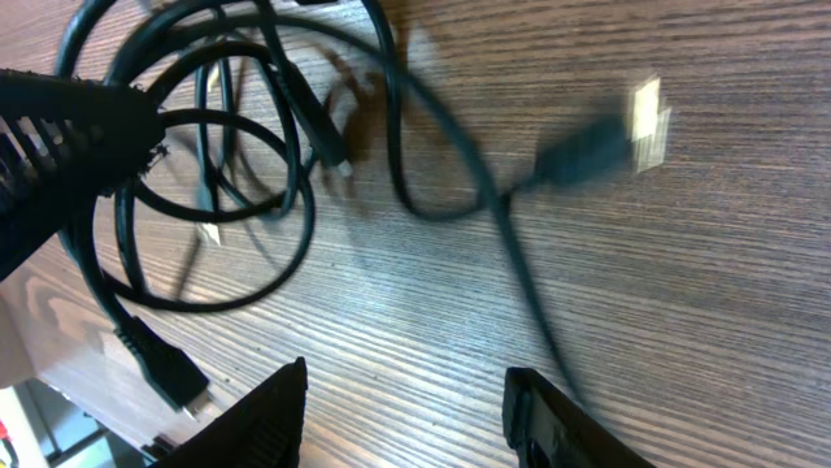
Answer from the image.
- From where this photo was taken, how far away is the gold-tipped plug at column 651, row 112?
- From the lens, the gold-tipped plug at column 651, row 112 is about 129mm away.
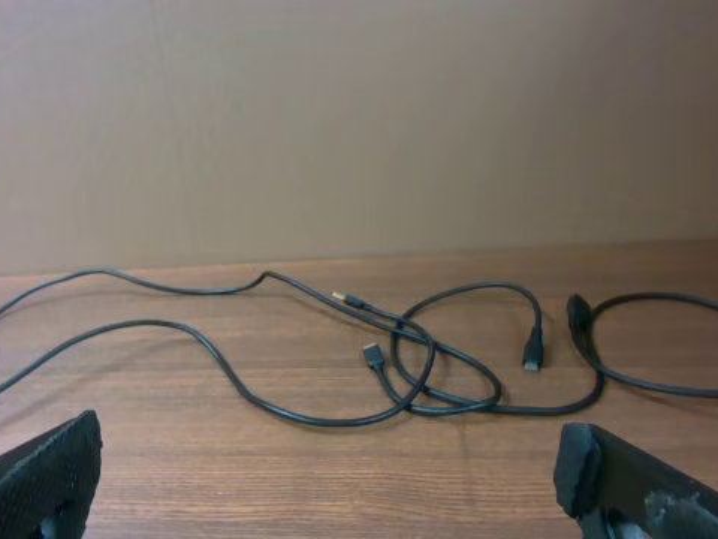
- From where this photo was taken, how far away is the small plug at column 536, row 342?
- From the lens, the small plug at column 536, row 342 is about 414mm away.
